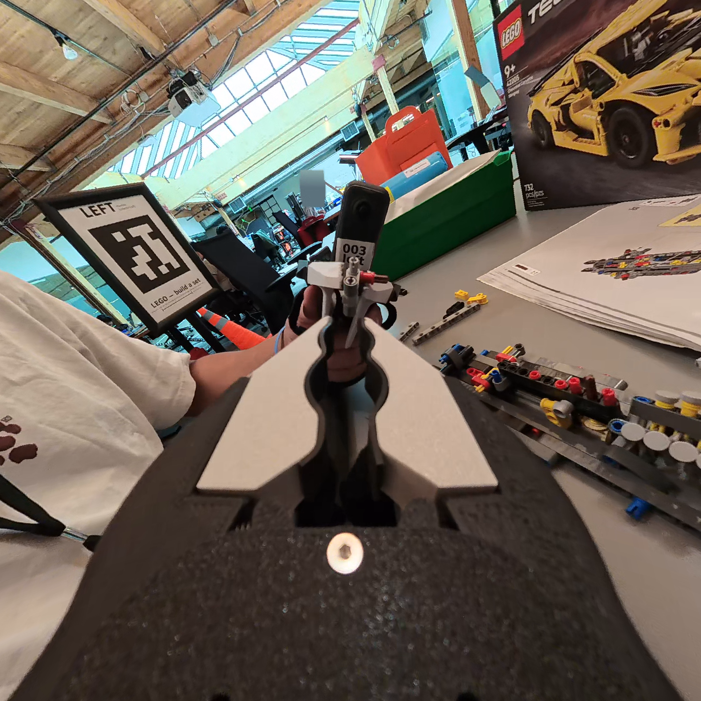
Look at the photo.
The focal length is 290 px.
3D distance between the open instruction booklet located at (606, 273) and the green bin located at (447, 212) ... 11.5 inches
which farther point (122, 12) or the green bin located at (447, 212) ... Point (122, 12)
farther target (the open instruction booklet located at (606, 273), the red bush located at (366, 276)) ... The open instruction booklet
